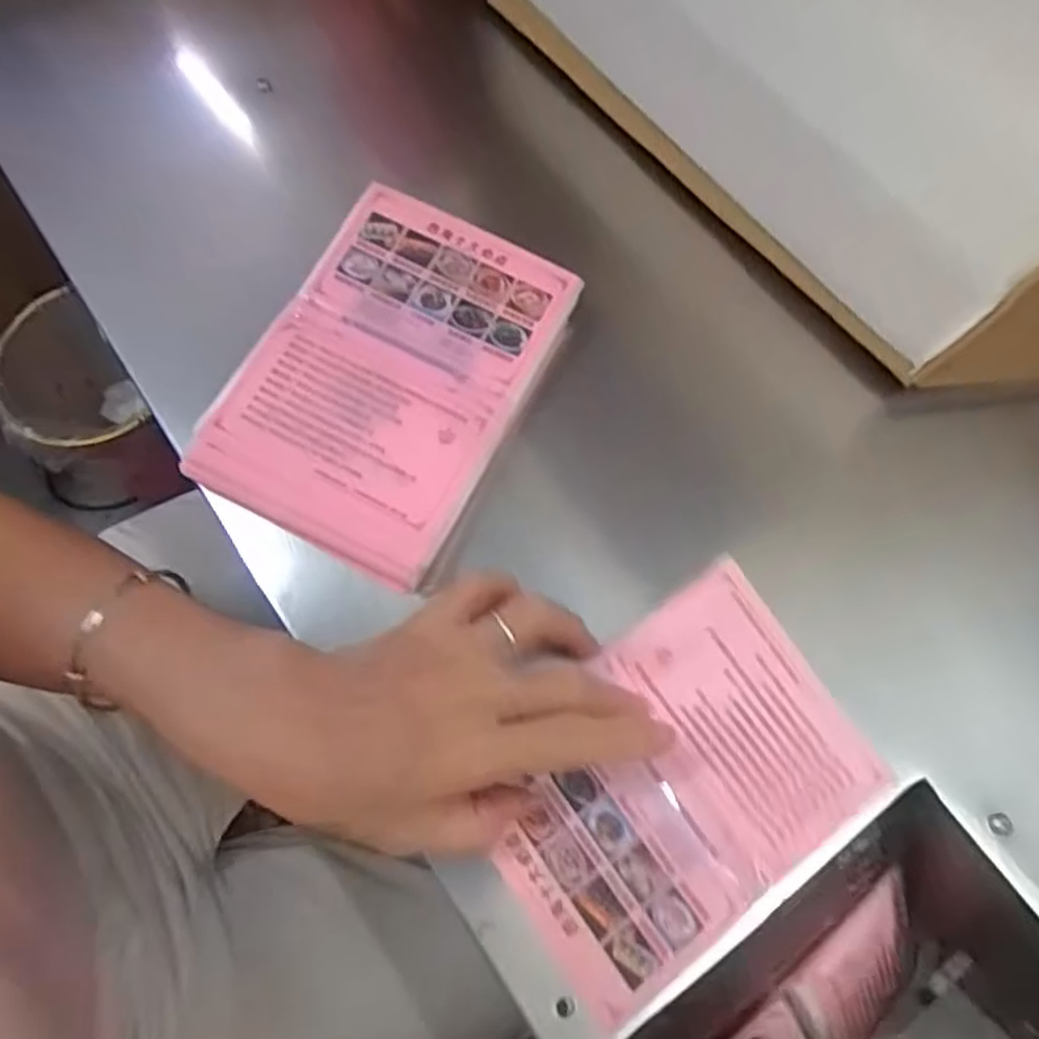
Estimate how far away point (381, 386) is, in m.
0.353
